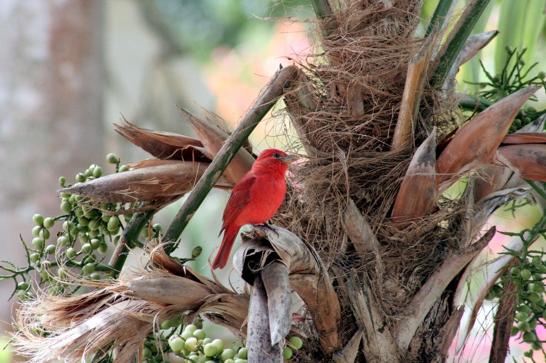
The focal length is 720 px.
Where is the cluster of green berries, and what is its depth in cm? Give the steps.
Position in the image: (72, 231)
Edge pixels: (24, 298), (122, 165)
Size in pixels = √((122 - 24)² + (298 - 165)²) = 165 px
True size ≈ 21.5 cm
Distance = focal length · true size / size in pixels = 720 · 21.5 / 165 = 93.8 cm
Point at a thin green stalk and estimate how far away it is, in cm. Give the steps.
Position in the image: (229, 152)
Edge pixels: (166, 252), (292, 65)
Size in pixels = √((292 - 166)² + (252 - 65)²) = 225 px
True size ≈ 28.1 cm
Distance = focal length · true size / size in pixels = 720 · 28.1 / 225 = 89.9 cm
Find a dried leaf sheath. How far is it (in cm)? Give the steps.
Position in the image: (145, 183)
Edge pixels: (61, 192), (222, 177)
Size in pixels = √((222 - 61)² + (192 - 177)²) = 162 px
True size ≈ 21.2 cm
Distance = focal length · true size / size in pixels = 720 · 21.2 / 162 = 94.2 cm
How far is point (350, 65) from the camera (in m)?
1.008
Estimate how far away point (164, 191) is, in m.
0.972
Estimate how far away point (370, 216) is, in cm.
99.7
